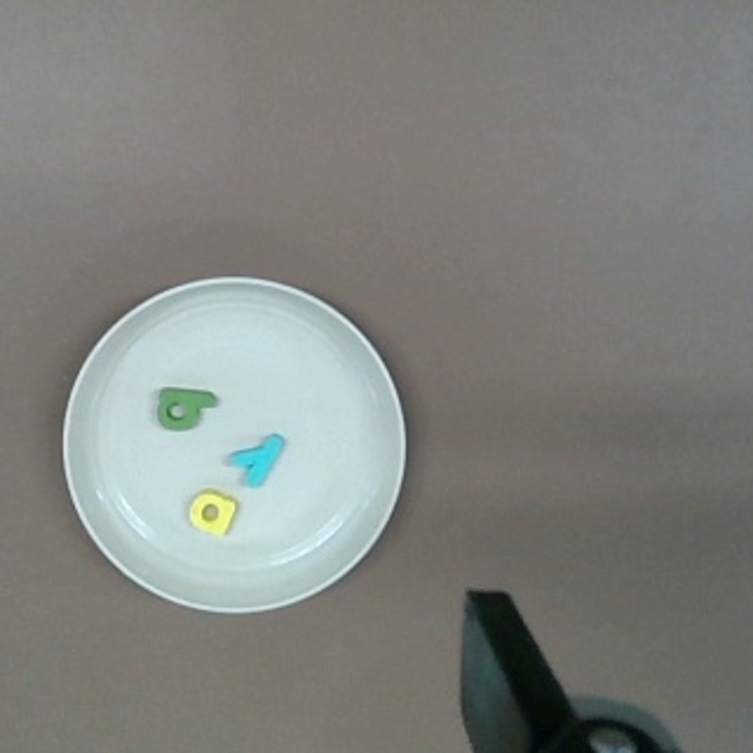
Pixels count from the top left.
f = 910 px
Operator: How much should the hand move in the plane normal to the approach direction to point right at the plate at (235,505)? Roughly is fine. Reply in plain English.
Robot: Go 3 mm left and 119 mm down.
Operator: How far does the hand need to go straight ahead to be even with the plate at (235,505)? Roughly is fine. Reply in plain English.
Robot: Around 371 mm to go.
